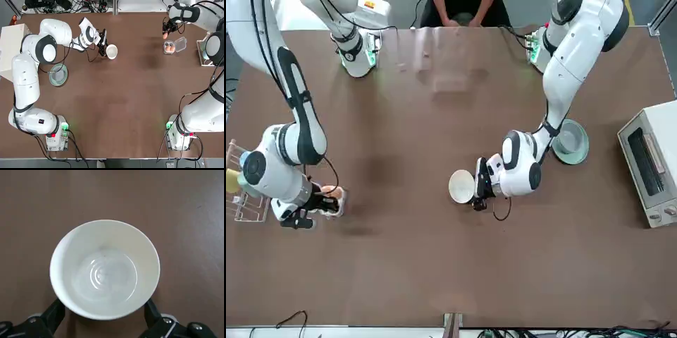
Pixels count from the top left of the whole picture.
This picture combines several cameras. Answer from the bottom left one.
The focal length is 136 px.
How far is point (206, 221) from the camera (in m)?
0.241
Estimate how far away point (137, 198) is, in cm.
26.5
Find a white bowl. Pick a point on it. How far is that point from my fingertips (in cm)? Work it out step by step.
Where the fingertips would meet: at (105, 299), depth ≈ 15.6 cm
White bowl: at (104, 269), depth ≈ 18.5 cm
Ahead = object depth - fingertip depth = 18.5 - 15.6 = 2.9 cm
Right of the fingertips ≈ -0.2 cm
Down from the fingertips ≈ -3.2 cm
Distance = sqrt(ahead^2 + right^2 + down^2) = sqrt(2.9^2 + (-0.2)^2 + (-3.2)^2) = 4.3 cm
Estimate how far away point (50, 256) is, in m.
0.203
